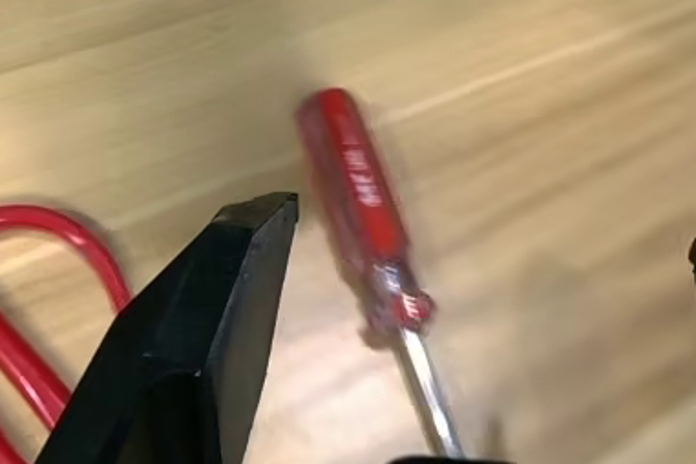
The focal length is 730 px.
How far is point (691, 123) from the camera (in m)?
0.27
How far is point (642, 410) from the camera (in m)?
0.23
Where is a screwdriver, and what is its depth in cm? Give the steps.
Pixel: (358, 203)
Opposite edges: (351, 286), (411, 264)
Span in pixels = √((411 − 351)² + (286 − 264)²) = 64 px
Physical span ≈ 2.2 cm
Depth = focal length × physical span ÷ span in pixels = 730 × 2.2 ÷ 64 = 25.1 cm
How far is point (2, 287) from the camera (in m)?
0.22
